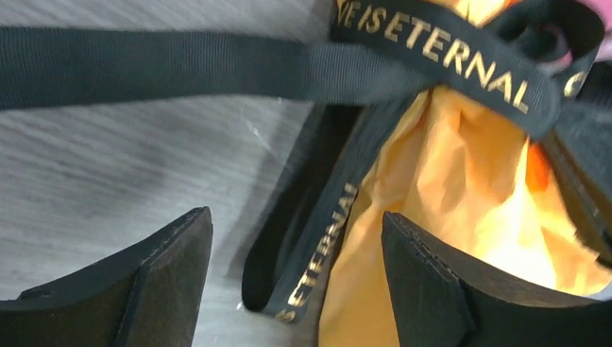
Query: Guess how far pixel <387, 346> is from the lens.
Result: 181 mm.
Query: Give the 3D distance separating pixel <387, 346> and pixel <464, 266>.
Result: 104 mm.
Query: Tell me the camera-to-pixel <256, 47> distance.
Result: 170 mm.
